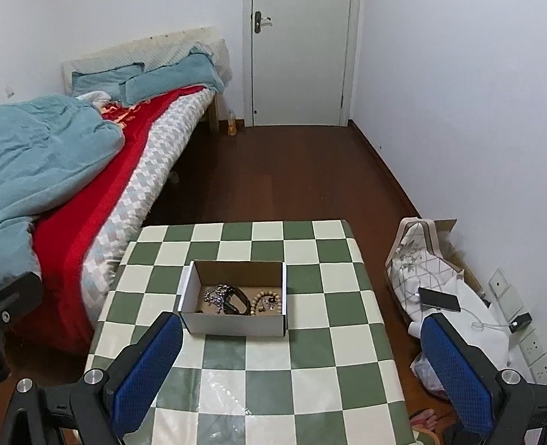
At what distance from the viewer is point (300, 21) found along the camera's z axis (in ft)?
6.08

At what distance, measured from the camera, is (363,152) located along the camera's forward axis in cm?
204.8

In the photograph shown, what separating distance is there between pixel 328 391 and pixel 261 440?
0.431ft

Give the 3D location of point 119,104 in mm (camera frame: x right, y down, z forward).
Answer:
(-1109, -830, 1706)

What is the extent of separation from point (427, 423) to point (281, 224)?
72.3cm

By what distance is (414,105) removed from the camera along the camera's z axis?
1.25 meters

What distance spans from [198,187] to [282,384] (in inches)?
55.76

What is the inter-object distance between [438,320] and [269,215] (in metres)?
1.35

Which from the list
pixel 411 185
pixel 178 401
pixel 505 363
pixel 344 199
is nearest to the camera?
pixel 178 401

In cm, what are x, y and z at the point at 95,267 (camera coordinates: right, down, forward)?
(-42.3, 10.1, 58.1)

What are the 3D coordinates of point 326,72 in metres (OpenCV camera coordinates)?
(0.412, -1.251, 2.136)

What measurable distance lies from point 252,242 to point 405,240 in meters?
0.54

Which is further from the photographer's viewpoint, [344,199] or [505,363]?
[344,199]

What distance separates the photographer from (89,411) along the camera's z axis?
5.3cm

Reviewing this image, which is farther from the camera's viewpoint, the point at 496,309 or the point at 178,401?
the point at 496,309

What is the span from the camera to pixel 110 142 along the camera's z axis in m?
0.92

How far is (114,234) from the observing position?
0.68 metres

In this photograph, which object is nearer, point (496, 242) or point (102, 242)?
point (102, 242)

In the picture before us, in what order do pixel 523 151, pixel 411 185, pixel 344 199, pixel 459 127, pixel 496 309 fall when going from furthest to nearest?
pixel 344 199
pixel 411 185
pixel 459 127
pixel 496 309
pixel 523 151

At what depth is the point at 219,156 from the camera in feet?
6.51

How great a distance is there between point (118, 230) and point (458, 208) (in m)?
1.18

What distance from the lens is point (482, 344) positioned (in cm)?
57.2

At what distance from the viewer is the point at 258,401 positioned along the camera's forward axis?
378 millimetres
